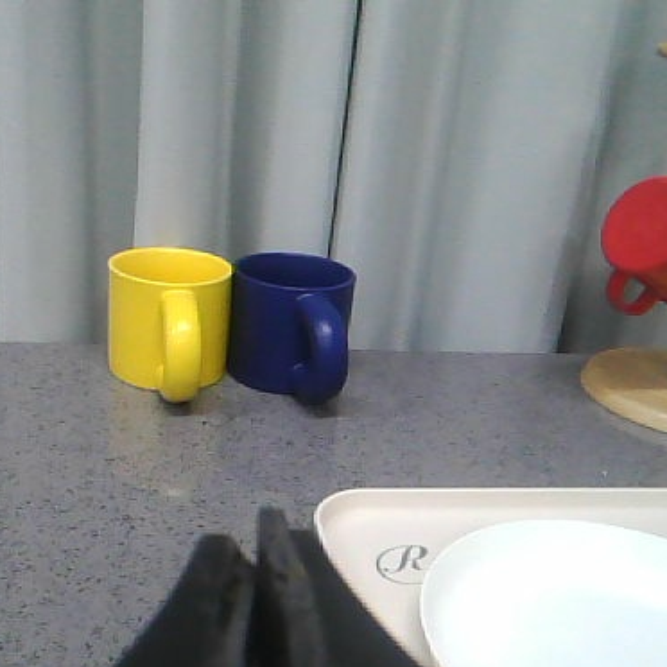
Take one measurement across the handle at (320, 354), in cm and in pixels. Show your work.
Physical span ≈ 7.1 cm
Edge pixels: (320, 296), (320, 402)
Span in the image = 402 − 296 = 106 px
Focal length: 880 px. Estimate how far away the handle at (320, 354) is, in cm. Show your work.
Depth = focal length × physical span / span in the image = 880 × 7.1 / 106 = 58.9 cm
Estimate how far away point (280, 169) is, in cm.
65.6
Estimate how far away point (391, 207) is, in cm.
67.4
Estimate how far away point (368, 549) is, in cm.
45.8
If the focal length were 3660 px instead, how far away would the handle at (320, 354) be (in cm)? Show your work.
Depth = focal length × physical span / span in the image = 3660 × 7.1 / 106 = 245.2 cm
